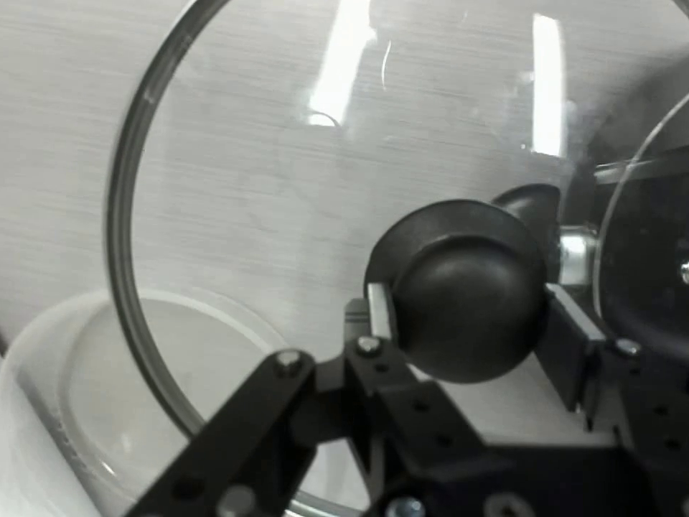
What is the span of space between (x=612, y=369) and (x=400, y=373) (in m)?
0.05

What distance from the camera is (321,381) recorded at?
119 mm

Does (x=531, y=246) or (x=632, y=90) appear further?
(x=632, y=90)

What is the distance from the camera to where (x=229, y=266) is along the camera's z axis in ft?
1.37

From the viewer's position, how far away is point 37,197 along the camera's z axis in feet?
1.39

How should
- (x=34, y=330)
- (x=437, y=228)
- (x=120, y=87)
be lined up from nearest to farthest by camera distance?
(x=437, y=228) → (x=120, y=87) → (x=34, y=330)

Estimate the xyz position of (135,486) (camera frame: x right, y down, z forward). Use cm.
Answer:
(-18.5, 20.3, 47.6)

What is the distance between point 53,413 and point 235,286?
20.4 centimetres

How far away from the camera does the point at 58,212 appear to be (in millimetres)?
424

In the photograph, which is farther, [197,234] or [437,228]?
[197,234]

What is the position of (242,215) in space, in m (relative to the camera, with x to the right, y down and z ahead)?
(-0.077, -0.032, 0.404)

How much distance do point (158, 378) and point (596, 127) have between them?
0.31 meters

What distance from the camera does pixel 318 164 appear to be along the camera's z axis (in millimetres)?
383

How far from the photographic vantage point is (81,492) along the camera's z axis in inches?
17.92

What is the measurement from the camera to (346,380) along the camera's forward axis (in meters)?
0.12

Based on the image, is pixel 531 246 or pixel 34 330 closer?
pixel 531 246

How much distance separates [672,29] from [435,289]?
296 mm

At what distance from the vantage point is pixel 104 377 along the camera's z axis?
451 mm

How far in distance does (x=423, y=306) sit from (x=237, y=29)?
29.1 centimetres

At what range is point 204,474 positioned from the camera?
0.09m

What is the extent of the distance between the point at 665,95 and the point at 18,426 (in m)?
0.54

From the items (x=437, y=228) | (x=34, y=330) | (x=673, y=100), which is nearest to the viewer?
(x=437, y=228)

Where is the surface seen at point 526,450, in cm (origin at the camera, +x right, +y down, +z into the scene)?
(3.3, 3.5, 9.4)
